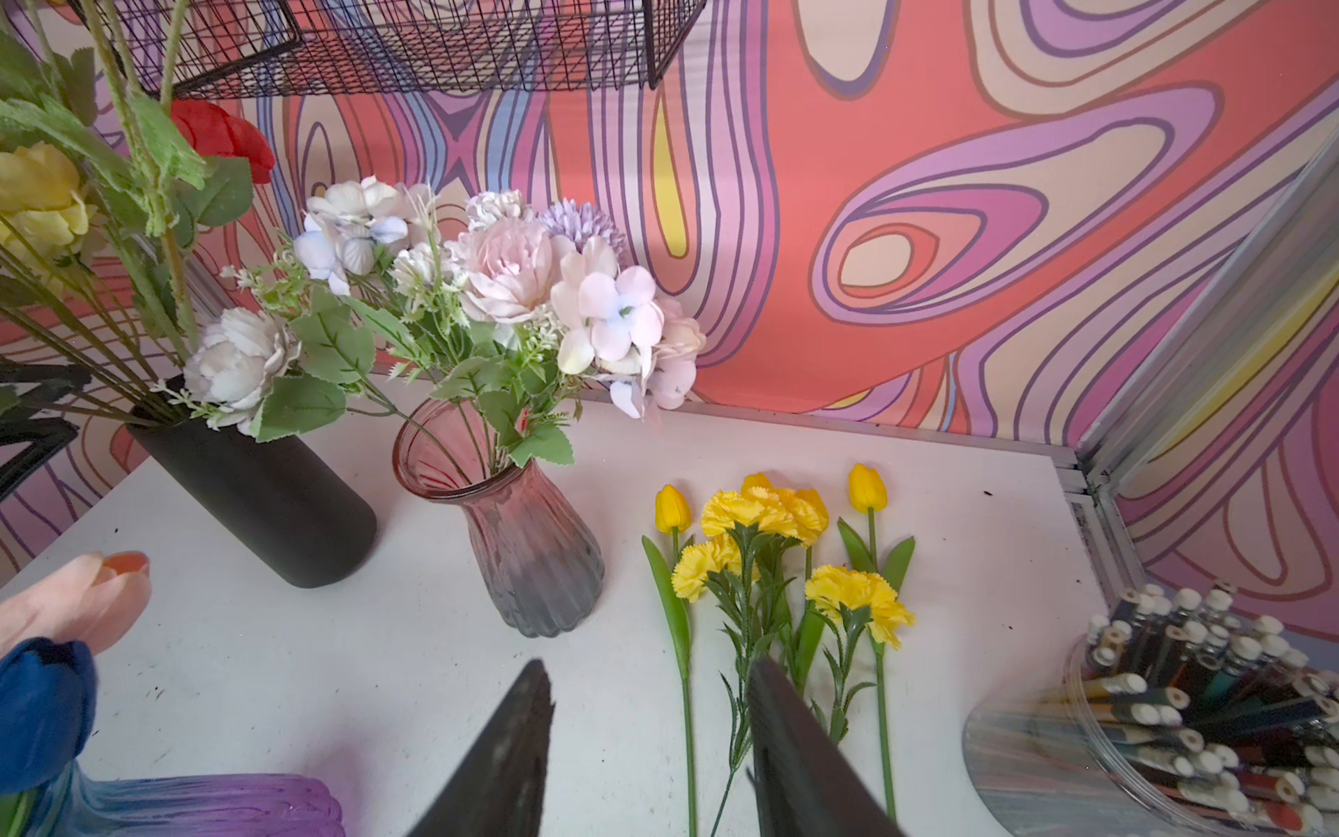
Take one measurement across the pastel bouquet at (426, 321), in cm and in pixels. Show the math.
True size ≈ 25.7 cm
Edge pixels: (254, 295), (695, 362)
Size in the image = √((695 - 254)² + (362 - 295)²) = 446 px
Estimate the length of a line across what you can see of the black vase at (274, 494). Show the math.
True size ≈ 19.8 cm
Edge pixels: (195, 419), (353, 569)
Size in the image = √((353 - 195)² + (569 - 419)²) = 218 px
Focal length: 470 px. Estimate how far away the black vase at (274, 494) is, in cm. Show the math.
Distance from the camera = focal length · true size / size in the image = 470 · 19.8 / 218 = 42.7 cm
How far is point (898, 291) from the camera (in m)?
0.460
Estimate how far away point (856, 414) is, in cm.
56.6
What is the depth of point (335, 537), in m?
0.472
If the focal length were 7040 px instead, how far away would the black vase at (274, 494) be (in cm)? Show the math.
Distance from the camera = focal length · true size / size in the image = 7040 · 19.8 / 218 = 639.4 cm
